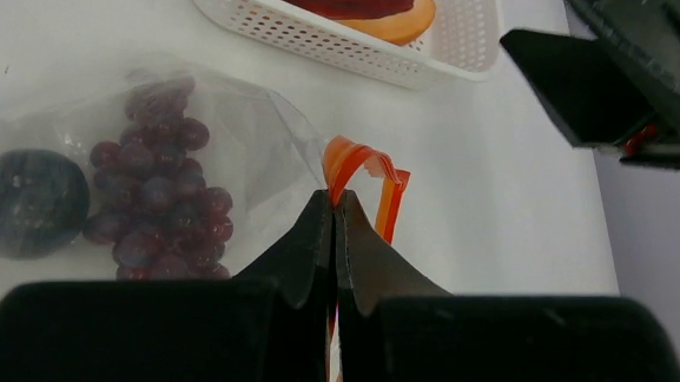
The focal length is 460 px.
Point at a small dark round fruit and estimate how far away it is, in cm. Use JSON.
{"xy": [26, 202], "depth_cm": 26.9}
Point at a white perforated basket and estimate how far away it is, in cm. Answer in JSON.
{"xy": [467, 1], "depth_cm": 54.4}
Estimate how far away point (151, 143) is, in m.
0.324
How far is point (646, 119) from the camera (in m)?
0.242
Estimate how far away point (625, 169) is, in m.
0.696
